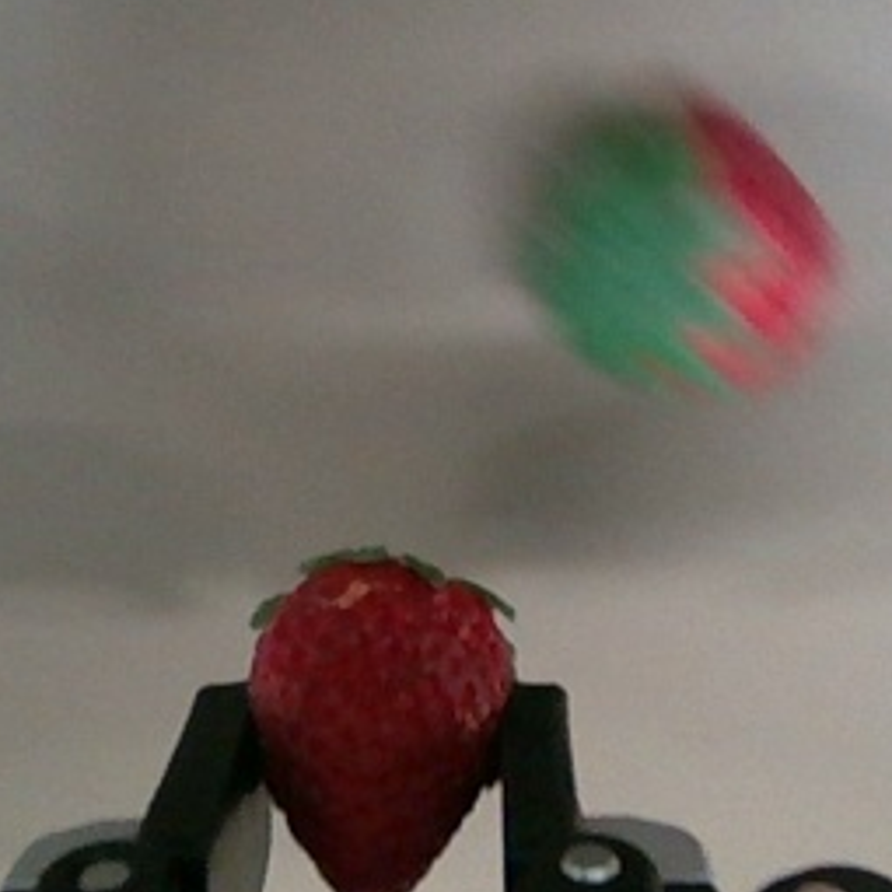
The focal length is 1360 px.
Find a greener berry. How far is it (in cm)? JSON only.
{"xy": [683, 246], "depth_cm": 15.0}
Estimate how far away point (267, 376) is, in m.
0.18
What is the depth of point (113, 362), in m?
0.18
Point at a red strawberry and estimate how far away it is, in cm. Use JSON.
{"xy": [383, 718], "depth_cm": 13.8}
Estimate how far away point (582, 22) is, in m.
0.16
